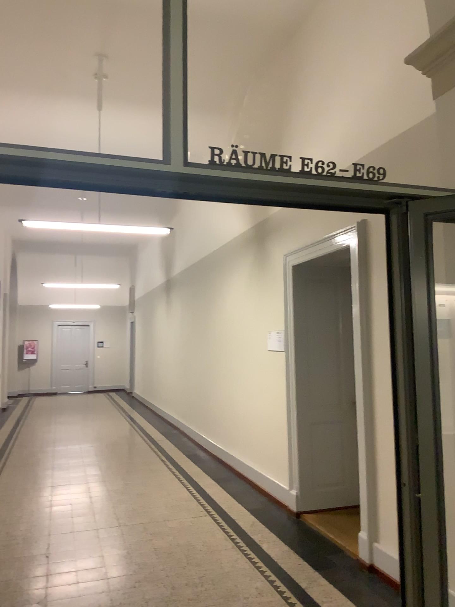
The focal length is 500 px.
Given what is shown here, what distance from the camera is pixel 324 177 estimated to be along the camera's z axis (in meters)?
1.79

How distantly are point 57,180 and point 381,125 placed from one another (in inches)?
108

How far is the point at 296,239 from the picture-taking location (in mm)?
4695

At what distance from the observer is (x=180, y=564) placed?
364cm

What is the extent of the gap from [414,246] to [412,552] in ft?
3.33

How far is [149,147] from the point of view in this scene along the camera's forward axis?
160 centimetres

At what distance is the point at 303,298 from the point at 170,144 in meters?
3.44

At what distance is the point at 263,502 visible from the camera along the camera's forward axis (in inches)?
196

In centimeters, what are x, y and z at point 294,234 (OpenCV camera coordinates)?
(63, -58, 474)

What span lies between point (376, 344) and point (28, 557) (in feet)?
9.96

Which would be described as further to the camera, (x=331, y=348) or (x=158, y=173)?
(x=331, y=348)

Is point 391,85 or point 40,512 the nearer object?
point 391,85

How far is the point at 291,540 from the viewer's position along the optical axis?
13.4 ft

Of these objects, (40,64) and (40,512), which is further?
(40,512)

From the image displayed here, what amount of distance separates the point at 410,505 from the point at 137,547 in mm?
2903

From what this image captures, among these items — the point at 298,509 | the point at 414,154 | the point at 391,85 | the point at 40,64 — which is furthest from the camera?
the point at 298,509

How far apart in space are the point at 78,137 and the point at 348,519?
408 centimetres

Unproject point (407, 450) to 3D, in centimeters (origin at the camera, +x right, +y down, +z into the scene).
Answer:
(63, 53, 175)

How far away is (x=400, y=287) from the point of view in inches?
70.4

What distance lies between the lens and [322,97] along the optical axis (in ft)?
14.5

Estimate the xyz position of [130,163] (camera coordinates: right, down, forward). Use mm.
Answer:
(-298, -412, 1559)

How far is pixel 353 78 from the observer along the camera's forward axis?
3.95 metres

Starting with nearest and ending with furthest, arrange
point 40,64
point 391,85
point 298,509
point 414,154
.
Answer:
point 40,64 < point 414,154 < point 391,85 < point 298,509
